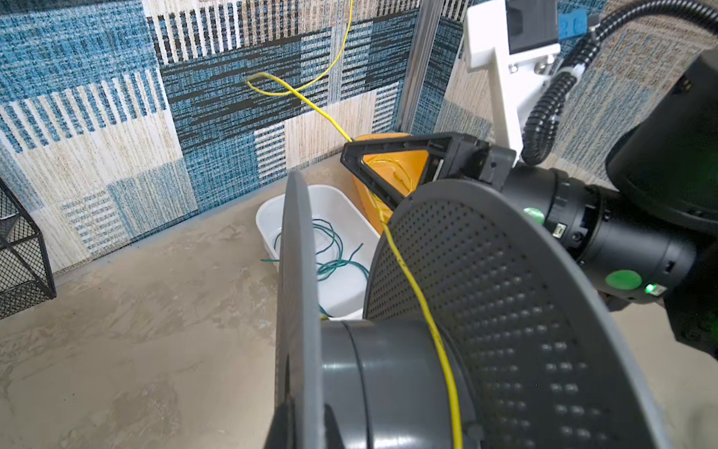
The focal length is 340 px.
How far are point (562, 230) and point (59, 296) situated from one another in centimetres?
63.1

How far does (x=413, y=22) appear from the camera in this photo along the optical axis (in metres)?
0.769

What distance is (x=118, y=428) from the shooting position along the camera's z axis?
1.184ft

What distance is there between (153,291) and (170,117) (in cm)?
26.0

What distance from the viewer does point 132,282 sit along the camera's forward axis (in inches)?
19.32

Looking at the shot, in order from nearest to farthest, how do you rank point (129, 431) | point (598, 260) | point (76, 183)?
point (598, 260), point (129, 431), point (76, 183)

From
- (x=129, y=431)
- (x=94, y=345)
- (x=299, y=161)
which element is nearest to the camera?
(x=129, y=431)

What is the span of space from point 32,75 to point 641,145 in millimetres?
580

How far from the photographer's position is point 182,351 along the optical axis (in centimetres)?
43.4

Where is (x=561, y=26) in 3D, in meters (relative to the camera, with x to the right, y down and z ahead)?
(0.111, -0.103, 0.210)

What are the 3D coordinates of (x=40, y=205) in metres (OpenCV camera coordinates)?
(-0.470, -0.026, 0.434)

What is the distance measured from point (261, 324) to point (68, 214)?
343mm

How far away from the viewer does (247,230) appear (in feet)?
1.964

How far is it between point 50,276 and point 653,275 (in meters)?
0.599

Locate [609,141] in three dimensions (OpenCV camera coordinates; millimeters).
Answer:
(410, -128, 635)

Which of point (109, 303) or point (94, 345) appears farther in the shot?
point (109, 303)

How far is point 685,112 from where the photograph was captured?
178 mm

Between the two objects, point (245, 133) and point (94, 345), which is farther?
point (245, 133)

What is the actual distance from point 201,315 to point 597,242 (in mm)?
466

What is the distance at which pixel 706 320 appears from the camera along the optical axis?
0.205 meters

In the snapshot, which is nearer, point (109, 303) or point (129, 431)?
point (129, 431)

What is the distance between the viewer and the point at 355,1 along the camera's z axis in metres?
0.635

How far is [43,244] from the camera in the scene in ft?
1.367
